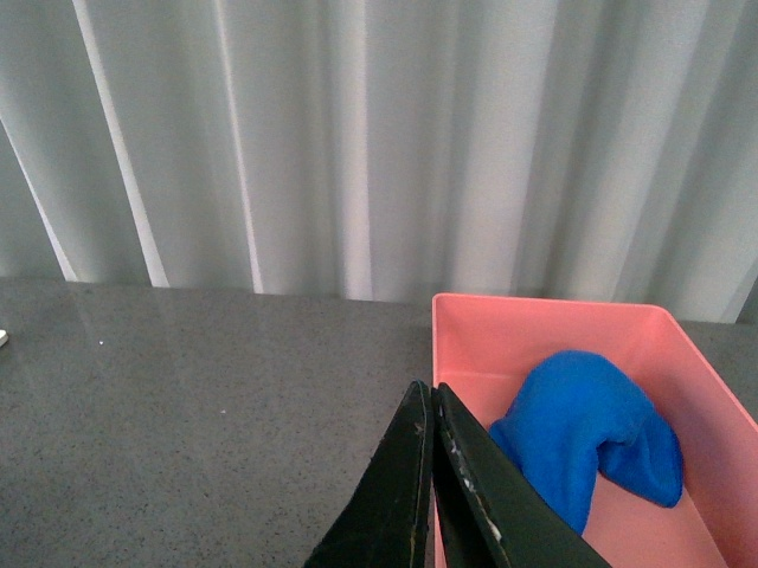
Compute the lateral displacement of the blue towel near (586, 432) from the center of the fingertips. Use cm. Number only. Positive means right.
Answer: +15.9
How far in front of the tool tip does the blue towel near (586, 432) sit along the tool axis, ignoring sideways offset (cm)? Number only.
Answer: 19.5
